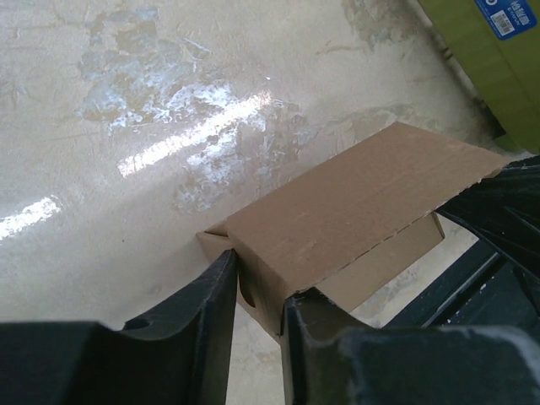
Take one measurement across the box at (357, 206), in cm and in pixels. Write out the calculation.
Real size: about 6.9 cm
Opposite edges: (330, 159), (396, 274)
Size in pixels = sqrt((396 - 330)^2 + (274 - 159)^2) = 133 px
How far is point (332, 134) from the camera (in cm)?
27.5
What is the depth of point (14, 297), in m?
0.196
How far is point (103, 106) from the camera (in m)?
0.214
